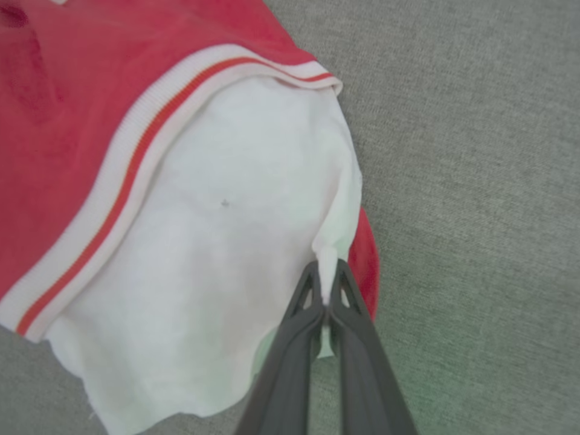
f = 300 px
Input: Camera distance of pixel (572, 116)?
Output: The camera is 4.7 inches from pixel (572, 116).
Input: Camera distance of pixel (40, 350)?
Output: The camera is 6.4 inches from pixel (40, 350).
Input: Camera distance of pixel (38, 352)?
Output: The camera is 6.4 inches from pixel (38, 352).
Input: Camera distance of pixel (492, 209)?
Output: The camera is 4.7 inches from pixel (492, 209).
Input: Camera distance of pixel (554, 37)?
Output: The camera is 5.0 inches from pixel (554, 37).
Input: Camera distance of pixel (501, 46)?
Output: The camera is 5.1 inches from pixel (501, 46).
